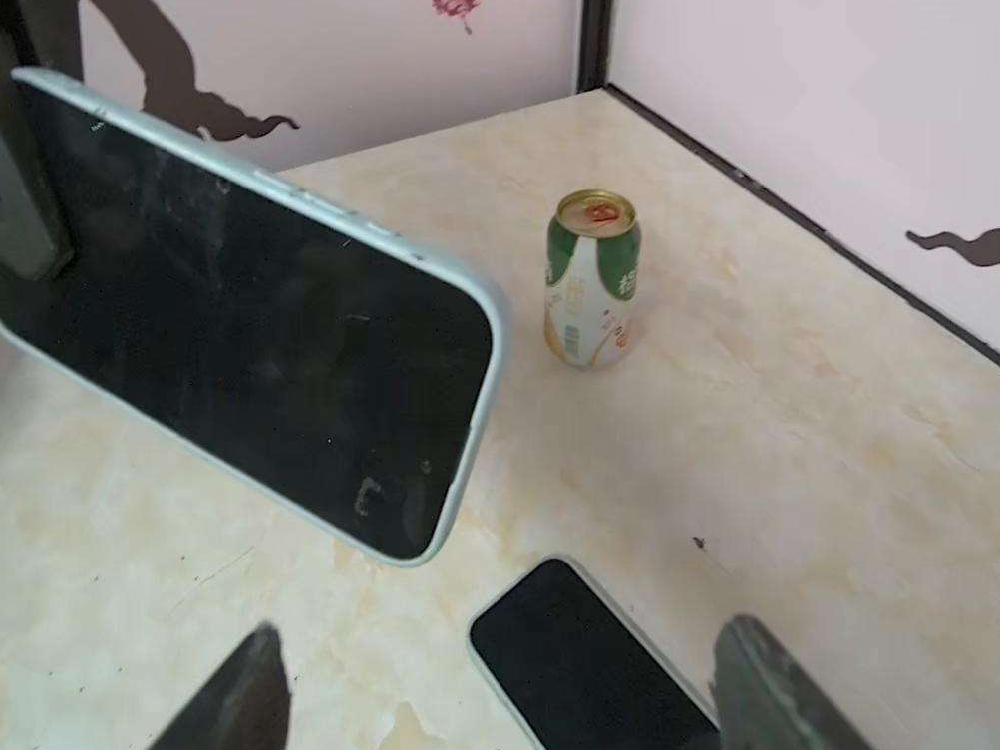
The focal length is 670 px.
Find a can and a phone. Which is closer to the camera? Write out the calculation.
Can: at (592, 292), depth ≈ 45.7 cm
Phone: at (244, 327), depth ≈ 16.6 cm
Compare the depths: 16.6 < 45.7
Closer to the camera: phone
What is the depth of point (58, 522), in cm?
42.0
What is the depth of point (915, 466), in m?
0.45
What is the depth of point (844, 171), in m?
0.64
